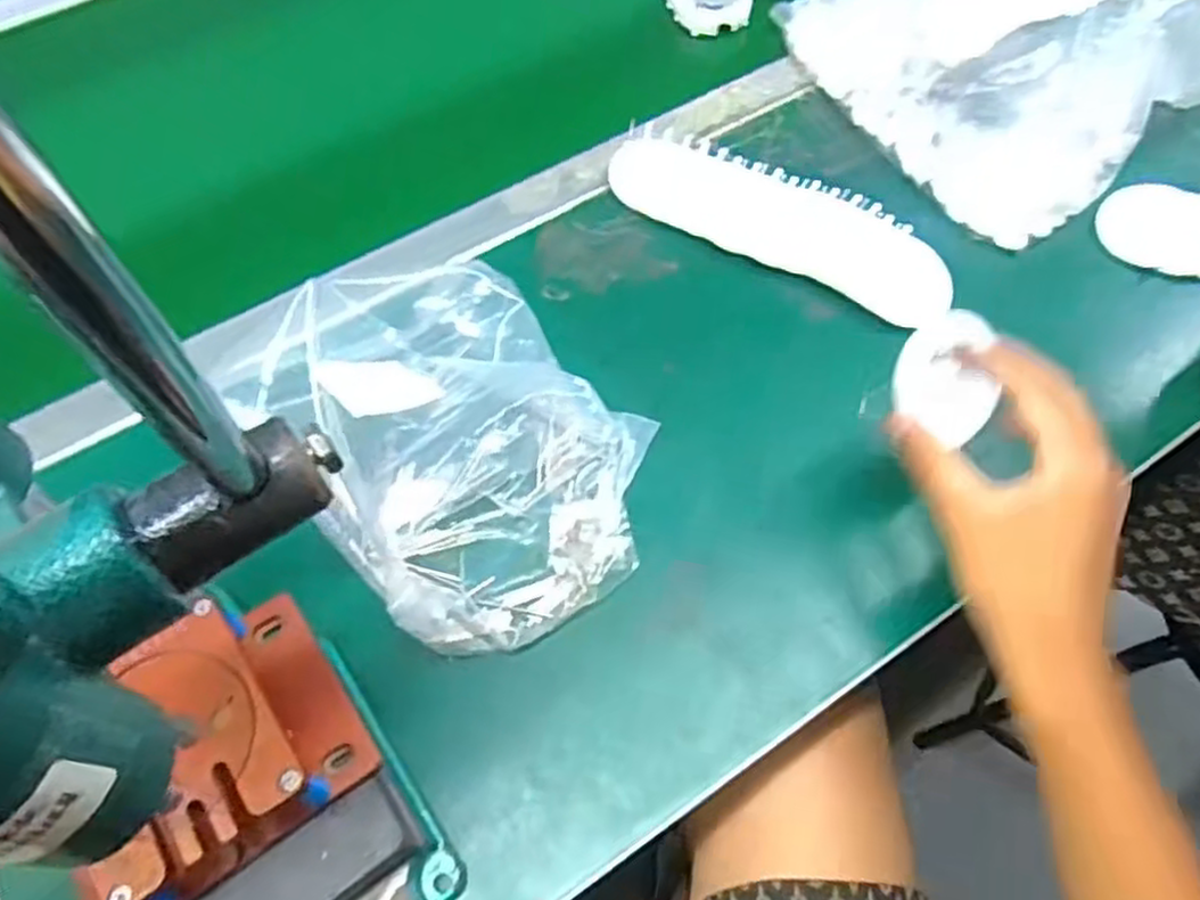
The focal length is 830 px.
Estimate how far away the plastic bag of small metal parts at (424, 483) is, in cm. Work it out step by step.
Edges: (310, 282), (578, 612)
True size ≈ 22.6 cm
Size in pixels = sqrt((578 - 310)^2 + (612 - 282)^2) = 425 px
Distance from the camera = focal length * true size / size in pixels = 830 * 22.6 / 425 = 44.1 cm
